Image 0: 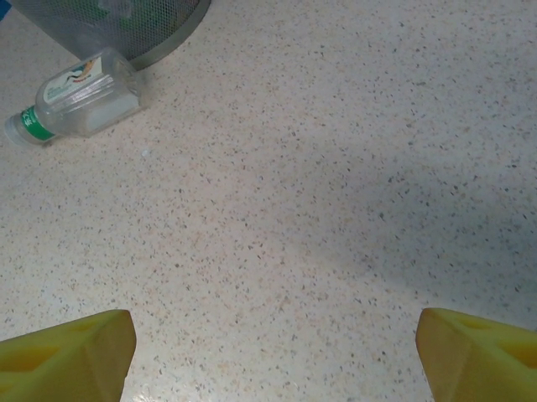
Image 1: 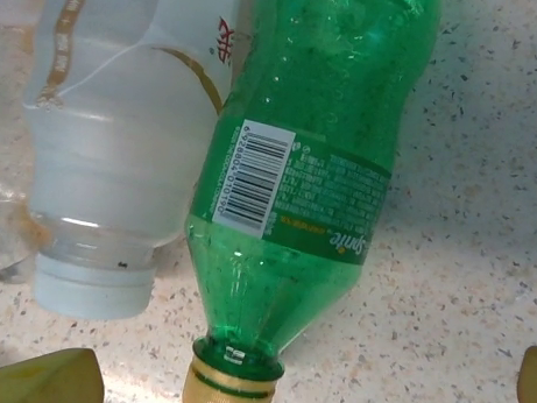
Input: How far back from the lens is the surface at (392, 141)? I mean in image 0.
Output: 0.277m.
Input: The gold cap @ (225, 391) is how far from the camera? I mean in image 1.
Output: 0.145m.
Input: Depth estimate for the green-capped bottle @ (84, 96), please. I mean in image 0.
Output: 0.341m.
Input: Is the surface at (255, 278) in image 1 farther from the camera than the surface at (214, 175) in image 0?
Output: No.
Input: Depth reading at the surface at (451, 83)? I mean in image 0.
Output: 0.280m.
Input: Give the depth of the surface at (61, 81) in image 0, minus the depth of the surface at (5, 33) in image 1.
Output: 0.128m.
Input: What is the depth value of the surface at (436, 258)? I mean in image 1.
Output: 0.173m.
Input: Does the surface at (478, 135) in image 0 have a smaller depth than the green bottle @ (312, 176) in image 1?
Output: No.
